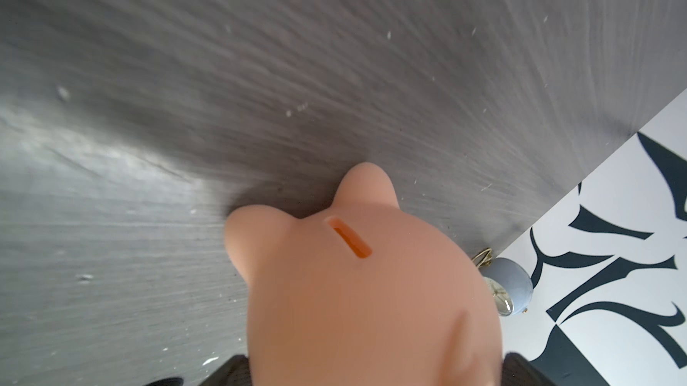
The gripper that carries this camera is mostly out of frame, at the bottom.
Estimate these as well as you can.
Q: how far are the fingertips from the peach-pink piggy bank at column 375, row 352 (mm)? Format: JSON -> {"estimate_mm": 26}
